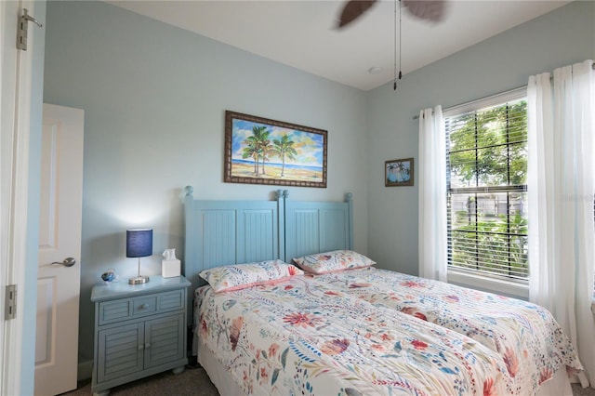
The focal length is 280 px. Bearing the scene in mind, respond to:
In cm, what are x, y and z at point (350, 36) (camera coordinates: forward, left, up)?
(274, -52, 156)

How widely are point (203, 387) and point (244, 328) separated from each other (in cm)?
81

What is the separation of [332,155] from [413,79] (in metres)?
1.32

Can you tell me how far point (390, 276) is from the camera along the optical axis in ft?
9.14

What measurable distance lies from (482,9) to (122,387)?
4.08 m

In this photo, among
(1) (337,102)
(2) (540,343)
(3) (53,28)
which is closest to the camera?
(2) (540,343)

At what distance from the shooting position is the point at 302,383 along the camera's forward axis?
124 cm

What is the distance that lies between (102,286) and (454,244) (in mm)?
3317

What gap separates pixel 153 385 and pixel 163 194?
4.91 ft

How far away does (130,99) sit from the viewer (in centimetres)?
244

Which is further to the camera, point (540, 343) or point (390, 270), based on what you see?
point (390, 270)

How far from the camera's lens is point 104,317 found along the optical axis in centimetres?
194

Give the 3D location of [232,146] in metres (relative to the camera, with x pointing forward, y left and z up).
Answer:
(2.91, 0.66, 0.53)

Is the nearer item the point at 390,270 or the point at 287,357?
the point at 287,357

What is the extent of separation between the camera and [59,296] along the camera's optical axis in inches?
80.4

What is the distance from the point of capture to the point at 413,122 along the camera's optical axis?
3.43 metres

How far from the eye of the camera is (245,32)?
8.83 ft

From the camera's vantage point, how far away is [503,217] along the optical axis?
106 inches

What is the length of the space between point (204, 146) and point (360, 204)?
219 centimetres

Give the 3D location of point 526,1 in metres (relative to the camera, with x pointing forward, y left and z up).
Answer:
(2.26, -1.83, 1.57)

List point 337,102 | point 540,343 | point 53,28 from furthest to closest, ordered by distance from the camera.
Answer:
point 337,102, point 53,28, point 540,343

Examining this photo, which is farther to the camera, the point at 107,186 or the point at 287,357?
the point at 107,186

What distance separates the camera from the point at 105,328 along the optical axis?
1.94 metres
